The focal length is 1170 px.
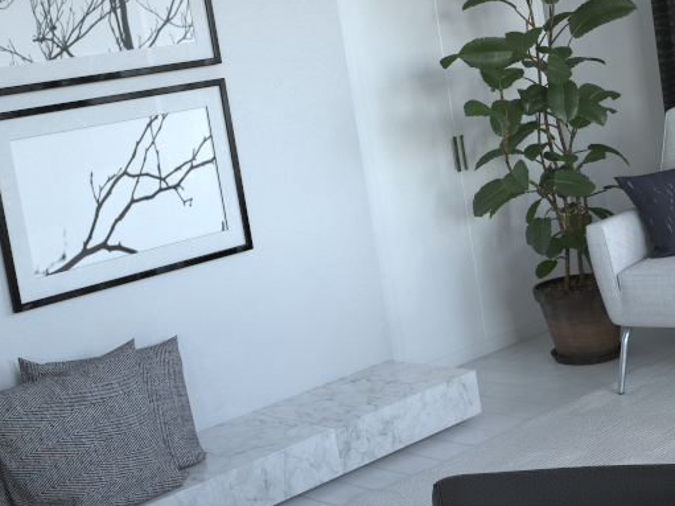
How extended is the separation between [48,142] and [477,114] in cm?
134

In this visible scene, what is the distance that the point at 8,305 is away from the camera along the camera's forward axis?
304cm

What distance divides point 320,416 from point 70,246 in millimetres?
870

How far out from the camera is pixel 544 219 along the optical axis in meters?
3.96

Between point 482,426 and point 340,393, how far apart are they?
44cm

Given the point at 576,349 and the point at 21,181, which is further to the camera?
the point at 576,349

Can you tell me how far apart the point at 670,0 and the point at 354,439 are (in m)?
1.89

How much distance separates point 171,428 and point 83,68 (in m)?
1.00

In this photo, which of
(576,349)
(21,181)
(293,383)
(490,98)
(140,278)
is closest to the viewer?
(21,181)

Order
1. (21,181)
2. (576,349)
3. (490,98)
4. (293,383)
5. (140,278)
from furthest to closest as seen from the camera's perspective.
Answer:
(490,98), (576,349), (293,383), (140,278), (21,181)

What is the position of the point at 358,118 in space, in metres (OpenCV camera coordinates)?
(0.07, -0.46, 3.97)

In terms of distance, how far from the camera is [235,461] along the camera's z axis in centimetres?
311

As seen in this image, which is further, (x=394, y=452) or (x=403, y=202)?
(x=403, y=202)

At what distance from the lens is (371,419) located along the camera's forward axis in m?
3.36

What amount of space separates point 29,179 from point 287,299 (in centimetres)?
95

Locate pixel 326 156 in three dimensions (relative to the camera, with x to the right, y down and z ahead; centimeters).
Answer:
(-3, -31, 375)

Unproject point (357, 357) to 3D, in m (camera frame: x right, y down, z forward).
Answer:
(0.06, 0.34, 3.84)

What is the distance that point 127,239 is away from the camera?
325 cm

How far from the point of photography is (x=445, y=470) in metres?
3.23

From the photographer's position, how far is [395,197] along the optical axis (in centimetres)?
409

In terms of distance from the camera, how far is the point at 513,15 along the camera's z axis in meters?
4.48

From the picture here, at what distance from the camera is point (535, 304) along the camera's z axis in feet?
15.0
